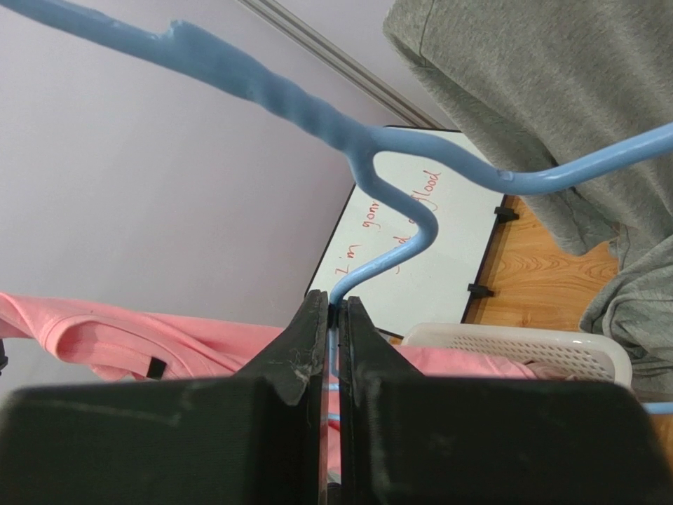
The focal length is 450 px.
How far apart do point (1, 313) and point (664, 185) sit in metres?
0.657

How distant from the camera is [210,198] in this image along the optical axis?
863mm

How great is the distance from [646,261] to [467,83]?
273 millimetres

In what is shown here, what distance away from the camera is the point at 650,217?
0.441 m

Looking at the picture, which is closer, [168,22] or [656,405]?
[656,405]

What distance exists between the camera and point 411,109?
102.4 centimetres

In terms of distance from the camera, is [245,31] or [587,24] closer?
[587,24]

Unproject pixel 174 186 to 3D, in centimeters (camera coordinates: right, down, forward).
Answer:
(-30.0, -12.3, 83.8)

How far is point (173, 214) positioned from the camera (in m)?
0.837

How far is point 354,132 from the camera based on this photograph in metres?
0.098

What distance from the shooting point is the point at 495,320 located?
69.6cm

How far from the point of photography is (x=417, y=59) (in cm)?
38.7

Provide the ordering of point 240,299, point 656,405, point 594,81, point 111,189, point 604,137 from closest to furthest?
point 594,81 → point 604,137 → point 656,405 → point 111,189 → point 240,299

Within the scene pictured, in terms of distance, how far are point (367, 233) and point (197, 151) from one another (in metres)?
0.358

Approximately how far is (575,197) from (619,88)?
0.429 ft

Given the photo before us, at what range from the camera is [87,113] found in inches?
30.84

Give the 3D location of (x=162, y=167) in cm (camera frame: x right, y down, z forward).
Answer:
(-31.9, -15.7, 83.1)

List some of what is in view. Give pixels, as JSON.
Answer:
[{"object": "bare blue hanger", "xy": [244, 74]}, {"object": "pink t-shirt", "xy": [107, 337]}]
